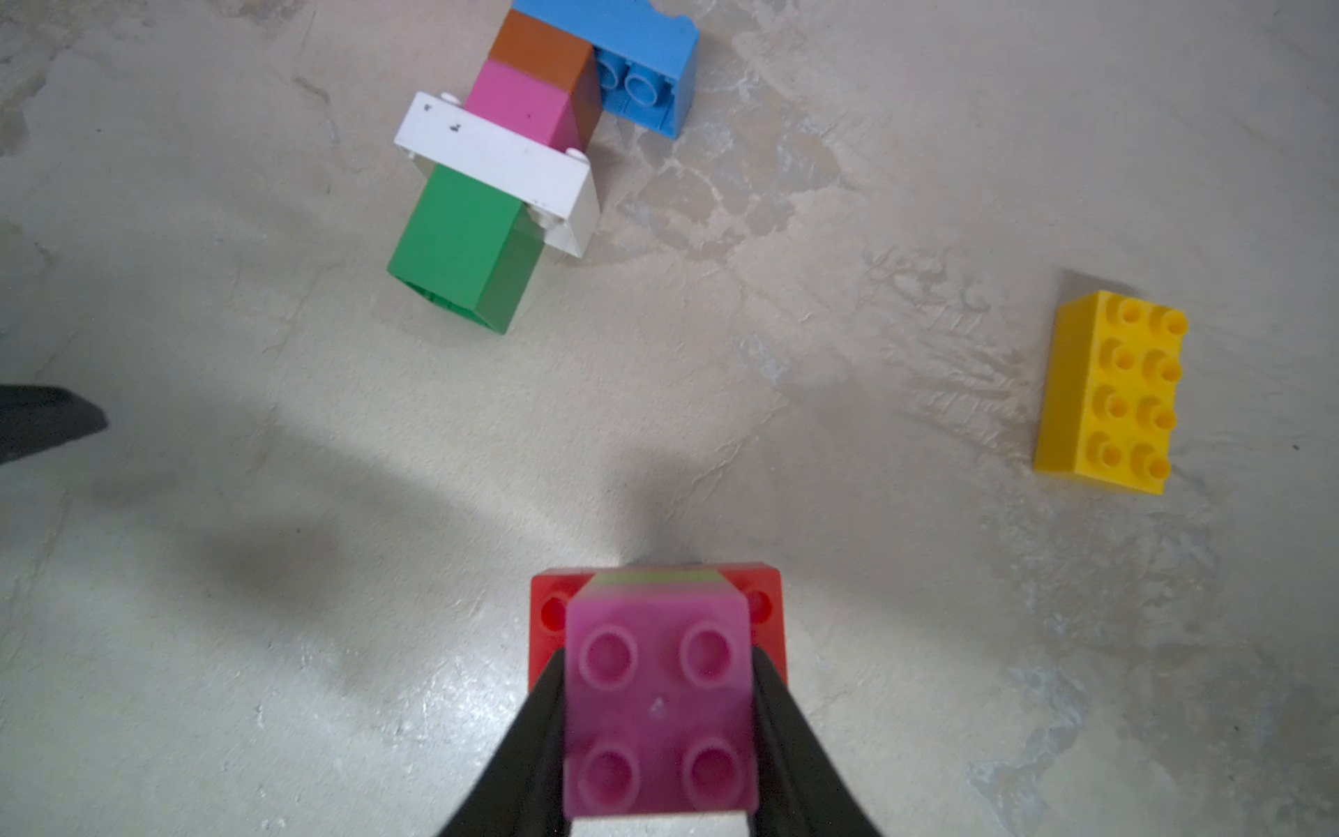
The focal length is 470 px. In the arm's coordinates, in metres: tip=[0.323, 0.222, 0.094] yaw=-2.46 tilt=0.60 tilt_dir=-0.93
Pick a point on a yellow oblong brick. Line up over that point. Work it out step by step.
Yellow oblong brick: at (1109, 392)
Where the gripper would land: (664, 682)
Offset right in the image ≈ 0.159 m
Offset up in the image ≈ 0.068 m
Image right, in the arm's axes = (cos(yaw), sin(yaw)) = (cos(-2.46), sin(-2.46)) = (-0.777, -0.630)
Image up, in the arm's axes = (-sin(yaw), cos(yaw)) = (0.630, -0.777)
Move = offset right * image right + offset up * image up = 0.159 * (-0.777, -0.630) + 0.068 * (0.630, -0.777) = (-0.081, -0.153) m
Target = tip + move = (0.323, 0.222) + (-0.081, -0.153) = (0.242, 0.069) m
Distance to move = sqrt((-0.081)^2 + (-0.153)^2) = 0.173 m
Lined up before the move (within 0.02 m)? 0.173 >= 0.02, so no
